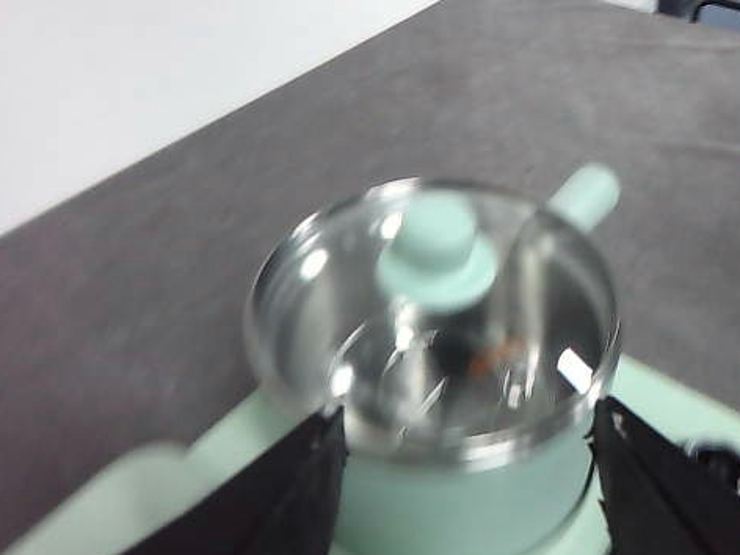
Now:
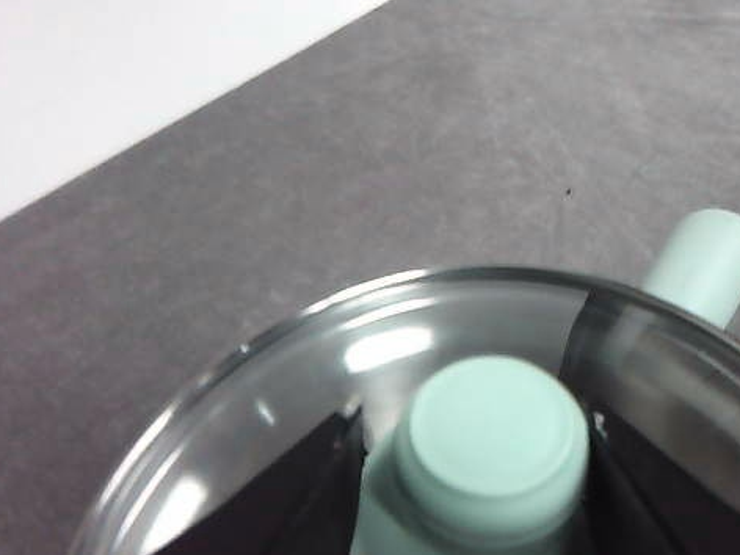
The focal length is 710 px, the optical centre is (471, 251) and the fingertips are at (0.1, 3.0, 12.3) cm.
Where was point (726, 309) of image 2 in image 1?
[591, 221]
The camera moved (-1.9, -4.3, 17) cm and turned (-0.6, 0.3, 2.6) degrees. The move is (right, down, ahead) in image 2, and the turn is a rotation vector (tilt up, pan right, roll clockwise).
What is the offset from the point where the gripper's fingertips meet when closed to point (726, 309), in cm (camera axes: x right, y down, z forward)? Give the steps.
Same point in image 1: (591, 221)
Lens distortion: small
Without the rotation = (591, 221) rotated by (0.6, -0.3, -2.6) degrees = (586, 208)
Parallax in x = 586 - 726 = -140 px
Pixels from centre = 586 - 471 = 115 px
Depth = (focal length * move right - pixels from centre * move ahead) / parallax = (710 * (-1.9) - 115 * 17) / (-140) = (-1349 - 1955) / (-140) = -3304 / (-140) = 23.6 cm
Right of the camera = (x - centre x) * depth / focal length = (726 - 471) * 23.6 / 710 = 8.5 cm
Down from the camera = (y - centre y) * depth / focal length = (309 - 251) * 23.6 / 710 = 1.9 cm
From the fingertips = (right, down, depth) - fingertips = (8.5, 1.9, 23.6) - (0.1, 3.0, 12.3) = (8.4, -1.1, 11.3) cm
Would the fingertips close on that exact spot? no
